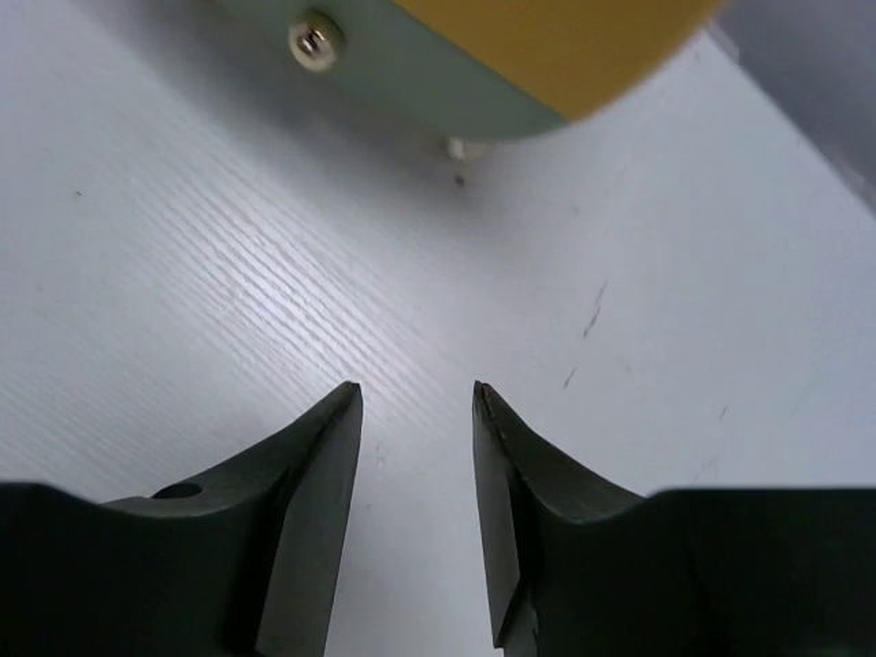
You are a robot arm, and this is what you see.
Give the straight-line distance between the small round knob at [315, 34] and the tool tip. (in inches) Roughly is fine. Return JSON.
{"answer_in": 6}
